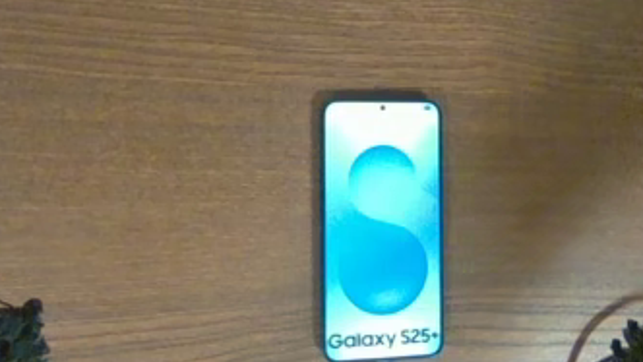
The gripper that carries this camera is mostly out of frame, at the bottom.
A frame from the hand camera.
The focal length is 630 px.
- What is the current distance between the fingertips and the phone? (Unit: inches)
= 11.5
